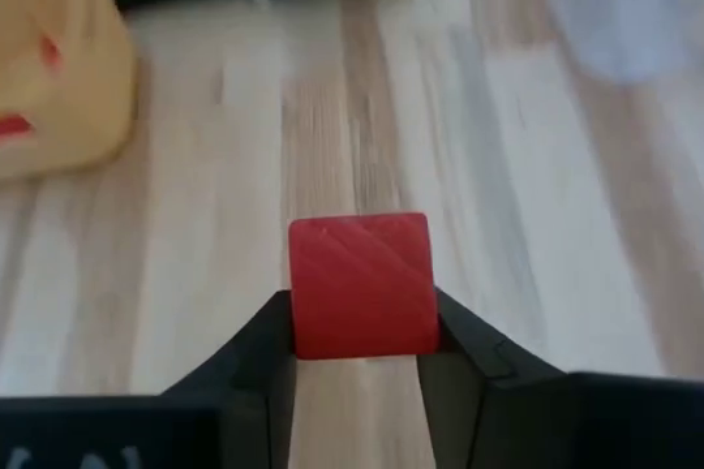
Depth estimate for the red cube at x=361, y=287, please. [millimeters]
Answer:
The depth is 87 millimeters.
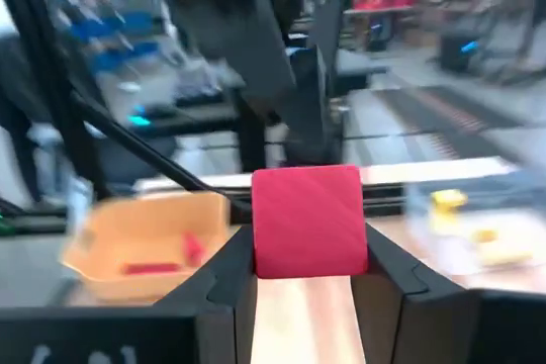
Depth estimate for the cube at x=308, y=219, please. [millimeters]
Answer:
The depth is 87 millimeters.
